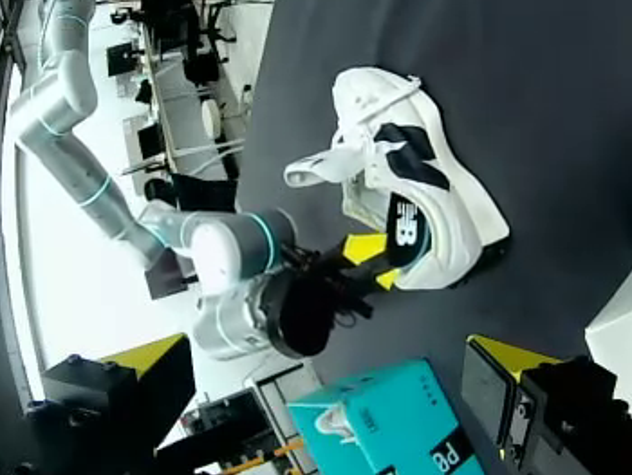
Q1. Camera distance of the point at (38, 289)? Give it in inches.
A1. 113.5 in

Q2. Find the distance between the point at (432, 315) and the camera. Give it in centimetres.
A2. 51.1 cm

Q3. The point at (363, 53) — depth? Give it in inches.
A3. 18.3 in

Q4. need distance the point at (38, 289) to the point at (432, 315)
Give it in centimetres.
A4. 367.2 cm

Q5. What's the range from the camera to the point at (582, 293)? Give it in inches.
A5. 11.4 in

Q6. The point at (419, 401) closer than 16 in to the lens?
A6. no

